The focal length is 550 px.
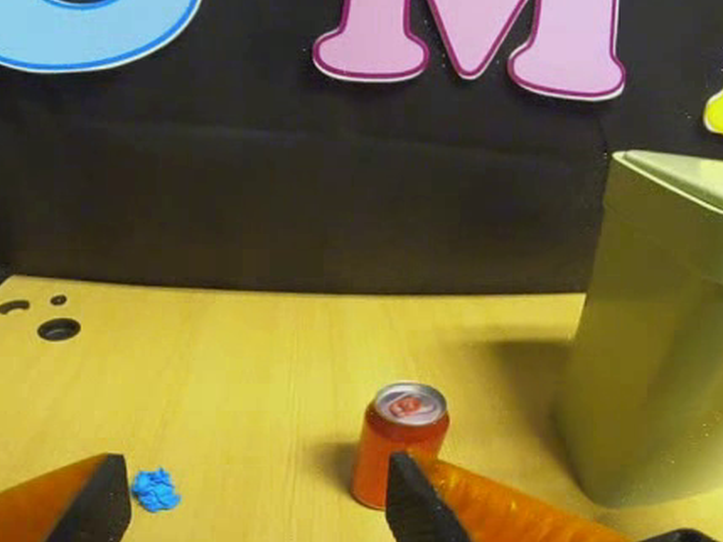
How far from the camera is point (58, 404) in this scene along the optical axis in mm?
458

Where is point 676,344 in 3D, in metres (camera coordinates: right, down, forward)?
(0.218, 0.060, 0.321)

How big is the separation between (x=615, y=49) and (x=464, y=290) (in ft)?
1.29

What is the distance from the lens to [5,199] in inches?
21.85

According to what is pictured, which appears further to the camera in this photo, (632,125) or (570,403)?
(632,125)

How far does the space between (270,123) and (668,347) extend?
446 mm

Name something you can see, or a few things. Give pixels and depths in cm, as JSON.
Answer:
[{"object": "wooden desk", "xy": [243, 394], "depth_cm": 52.4}]

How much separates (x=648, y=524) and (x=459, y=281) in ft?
1.39

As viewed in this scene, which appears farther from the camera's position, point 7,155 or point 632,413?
point 7,155

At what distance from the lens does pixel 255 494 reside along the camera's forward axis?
0.40m

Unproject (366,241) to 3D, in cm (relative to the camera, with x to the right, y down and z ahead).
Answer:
(0.7, -4.0, 65.4)

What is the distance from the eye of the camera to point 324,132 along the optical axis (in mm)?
557

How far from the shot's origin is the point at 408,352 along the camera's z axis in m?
0.63

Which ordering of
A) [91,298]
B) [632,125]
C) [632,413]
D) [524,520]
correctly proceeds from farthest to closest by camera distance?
[91,298], [632,125], [632,413], [524,520]

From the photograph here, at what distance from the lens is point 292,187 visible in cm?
59.8

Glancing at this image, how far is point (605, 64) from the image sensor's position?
1.740 feet

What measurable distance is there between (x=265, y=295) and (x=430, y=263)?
226mm

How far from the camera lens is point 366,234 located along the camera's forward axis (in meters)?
0.65
